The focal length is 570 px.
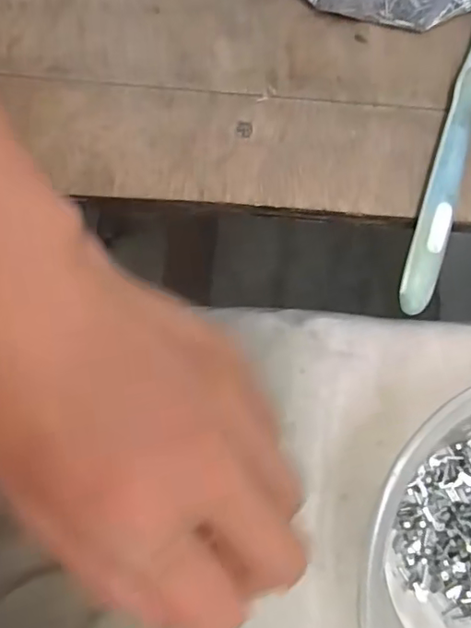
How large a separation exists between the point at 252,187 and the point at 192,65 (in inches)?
2.55

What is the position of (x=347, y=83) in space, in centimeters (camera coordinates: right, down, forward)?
(5.0, -10.2, 24.5)

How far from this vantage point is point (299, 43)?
9.84 inches

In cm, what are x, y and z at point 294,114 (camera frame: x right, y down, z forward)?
(2.6, -8.7, 24.4)

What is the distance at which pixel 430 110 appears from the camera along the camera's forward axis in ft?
0.80

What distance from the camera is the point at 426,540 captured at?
0.788ft

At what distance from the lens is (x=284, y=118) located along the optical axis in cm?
24.4

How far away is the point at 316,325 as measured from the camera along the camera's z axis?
26.1 cm

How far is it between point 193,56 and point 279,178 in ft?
0.23

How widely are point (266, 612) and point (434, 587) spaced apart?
69 mm

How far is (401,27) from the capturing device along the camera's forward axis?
24.8cm

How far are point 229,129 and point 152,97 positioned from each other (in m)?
0.04

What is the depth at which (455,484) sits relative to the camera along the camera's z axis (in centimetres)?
24.2

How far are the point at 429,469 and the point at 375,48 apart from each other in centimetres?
18.7

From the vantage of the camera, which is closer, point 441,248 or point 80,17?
point 441,248

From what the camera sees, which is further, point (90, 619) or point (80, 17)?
point (80, 17)

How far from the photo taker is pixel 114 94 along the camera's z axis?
9.77 inches

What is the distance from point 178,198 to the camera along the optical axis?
0.784 feet

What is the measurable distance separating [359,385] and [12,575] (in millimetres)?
159

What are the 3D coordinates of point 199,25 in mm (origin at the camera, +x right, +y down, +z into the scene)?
(-16, -132, 254)

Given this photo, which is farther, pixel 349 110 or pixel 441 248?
pixel 349 110
